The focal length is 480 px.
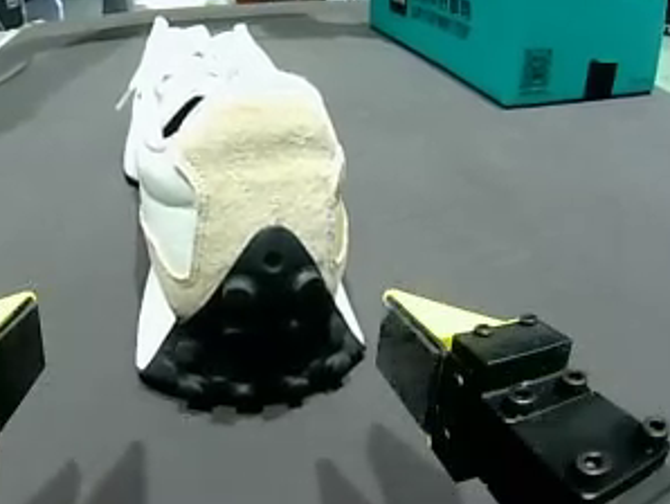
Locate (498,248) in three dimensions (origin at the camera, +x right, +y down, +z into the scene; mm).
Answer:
(97, 2, 274)

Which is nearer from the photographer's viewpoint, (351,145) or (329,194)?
(329,194)

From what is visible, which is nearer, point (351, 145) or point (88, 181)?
point (88, 181)

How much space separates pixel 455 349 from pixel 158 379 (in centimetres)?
12.9

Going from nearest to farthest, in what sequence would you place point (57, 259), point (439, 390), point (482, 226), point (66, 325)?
point (439, 390) → point (66, 325) → point (57, 259) → point (482, 226)

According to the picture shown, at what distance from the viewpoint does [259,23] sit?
27.82 inches

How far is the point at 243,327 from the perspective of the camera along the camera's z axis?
0.148 m

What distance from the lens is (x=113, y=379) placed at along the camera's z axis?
18.0 centimetres

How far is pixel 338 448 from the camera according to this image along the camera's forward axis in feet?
0.561

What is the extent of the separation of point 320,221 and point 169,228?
4.8 centimetres

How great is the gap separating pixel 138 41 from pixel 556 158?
1.899ft

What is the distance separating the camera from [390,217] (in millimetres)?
293

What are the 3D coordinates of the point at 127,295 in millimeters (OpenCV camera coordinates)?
(-100, 25, 219)

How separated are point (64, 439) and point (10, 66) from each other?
1.912 ft

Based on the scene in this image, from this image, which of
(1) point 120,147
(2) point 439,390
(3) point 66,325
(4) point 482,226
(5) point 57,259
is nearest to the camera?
(2) point 439,390

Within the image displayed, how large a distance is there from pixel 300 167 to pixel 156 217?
0.055 m

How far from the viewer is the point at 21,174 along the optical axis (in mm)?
294

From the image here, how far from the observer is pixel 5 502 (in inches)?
4.92

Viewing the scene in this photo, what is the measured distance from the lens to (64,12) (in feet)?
12.103

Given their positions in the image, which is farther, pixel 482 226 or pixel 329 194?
pixel 482 226

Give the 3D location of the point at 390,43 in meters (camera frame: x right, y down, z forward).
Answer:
(0.088, -0.285, 0.628)

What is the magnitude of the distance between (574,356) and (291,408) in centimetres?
13.5

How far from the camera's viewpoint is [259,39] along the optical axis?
622mm
